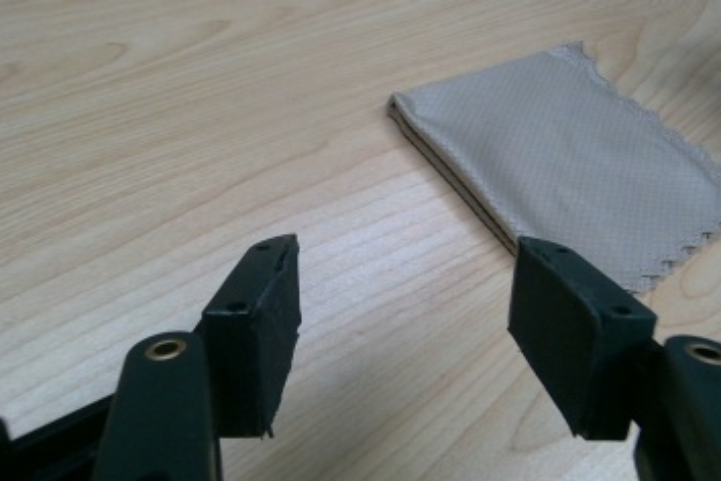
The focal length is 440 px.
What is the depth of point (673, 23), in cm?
29.2
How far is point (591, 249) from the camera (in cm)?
17.1
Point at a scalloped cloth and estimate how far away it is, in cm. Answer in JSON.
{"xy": [565, 162], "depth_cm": 19.8}
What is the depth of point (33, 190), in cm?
15.1
